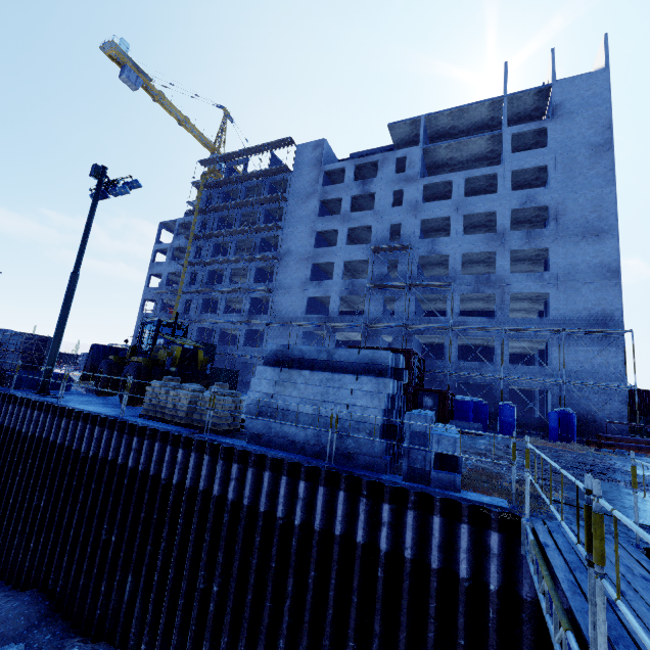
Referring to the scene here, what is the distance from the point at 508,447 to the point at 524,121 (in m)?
35.8

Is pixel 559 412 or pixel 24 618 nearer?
pixel 24 618

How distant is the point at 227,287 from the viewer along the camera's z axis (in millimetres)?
40151

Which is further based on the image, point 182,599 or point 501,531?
point 182,599

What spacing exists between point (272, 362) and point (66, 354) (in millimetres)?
73343

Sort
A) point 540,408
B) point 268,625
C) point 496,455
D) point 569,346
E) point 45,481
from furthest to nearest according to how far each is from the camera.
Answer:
point 540,408 > point 569,346 > point 496,455 > point 45,481 > point 268,625

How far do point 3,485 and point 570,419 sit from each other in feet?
104

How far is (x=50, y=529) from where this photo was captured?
11121 millimetres

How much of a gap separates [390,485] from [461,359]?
32518mm

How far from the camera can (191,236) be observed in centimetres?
4415

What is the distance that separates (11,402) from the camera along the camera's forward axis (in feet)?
45.0

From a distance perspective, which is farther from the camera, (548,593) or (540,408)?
(540,408)

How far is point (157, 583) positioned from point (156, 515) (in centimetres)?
162

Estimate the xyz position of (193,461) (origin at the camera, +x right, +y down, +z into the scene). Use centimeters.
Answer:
(-367, 380, 912)

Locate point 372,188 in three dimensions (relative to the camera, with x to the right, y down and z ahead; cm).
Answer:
(530, -1527, 3660)

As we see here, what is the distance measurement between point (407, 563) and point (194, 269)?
43.2 meters

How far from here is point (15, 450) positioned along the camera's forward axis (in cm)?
1299

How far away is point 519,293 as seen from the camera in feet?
93.0

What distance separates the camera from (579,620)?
119 inches

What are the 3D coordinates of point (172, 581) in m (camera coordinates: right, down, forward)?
(-4.01, 6.71, 8.57)

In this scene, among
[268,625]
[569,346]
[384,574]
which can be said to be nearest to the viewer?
[384,574]

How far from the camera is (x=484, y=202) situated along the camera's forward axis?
102 ft

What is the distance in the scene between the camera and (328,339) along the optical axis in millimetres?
34781
